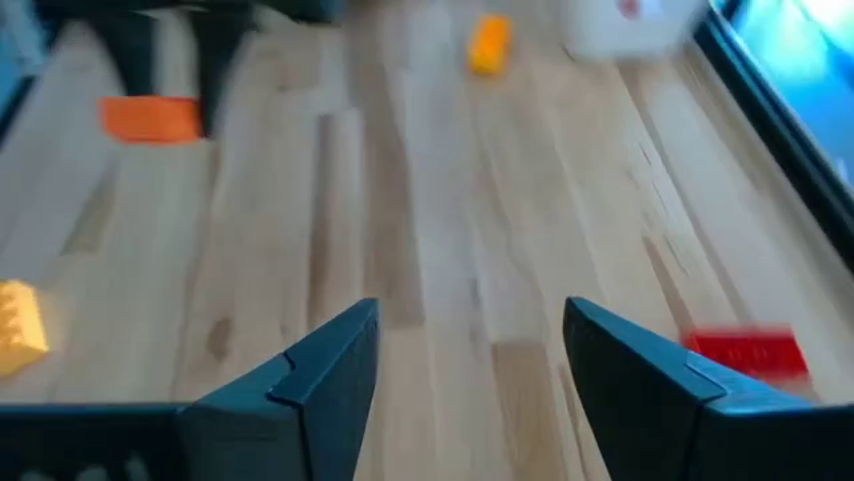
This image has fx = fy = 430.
### Which way does the red block located at column 757, row 352 slide in the picture if it's pulled toward the yellow-orange block located at column 22, row 329, right or left?
Left.

### Coming at the red block located at column 757, row 352 from the side opposite the yellow-orange block located at column 22, row 329: is that the right or left in the camera image?
Right.

